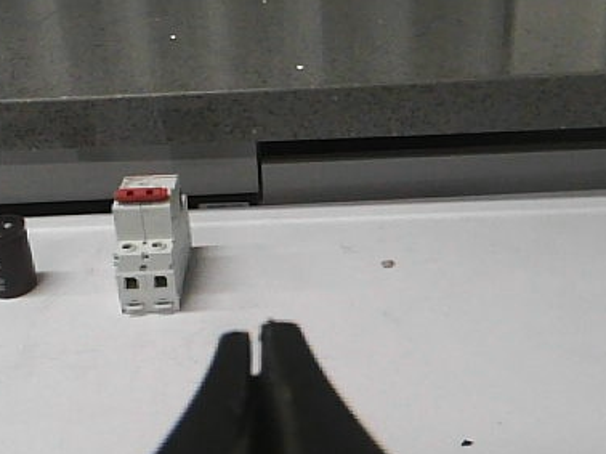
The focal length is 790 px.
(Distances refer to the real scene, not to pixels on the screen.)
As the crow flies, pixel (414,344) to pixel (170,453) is 14.6 in.
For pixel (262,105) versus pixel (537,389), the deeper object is pixel (262,105).
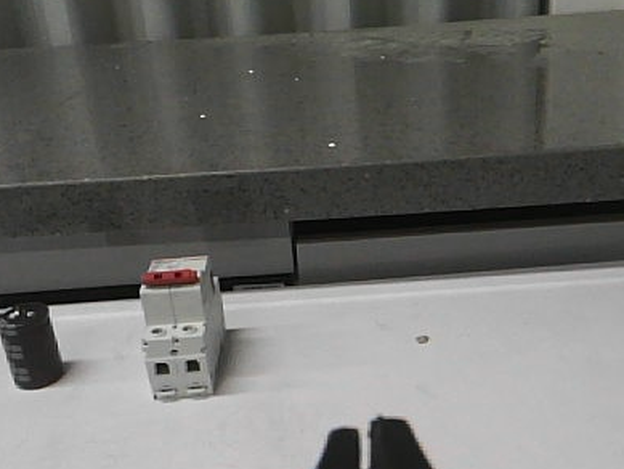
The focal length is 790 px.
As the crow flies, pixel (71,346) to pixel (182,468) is 6.6 in.
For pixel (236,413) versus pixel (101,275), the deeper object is pixel (101,275).
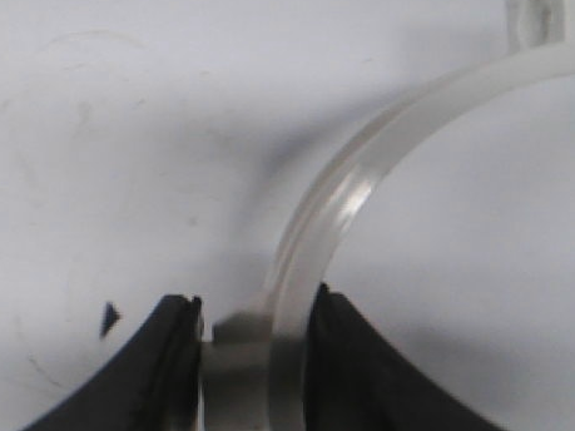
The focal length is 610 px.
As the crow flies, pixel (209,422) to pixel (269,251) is 2.3 in.
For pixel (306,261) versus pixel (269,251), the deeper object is pixel (269,251).
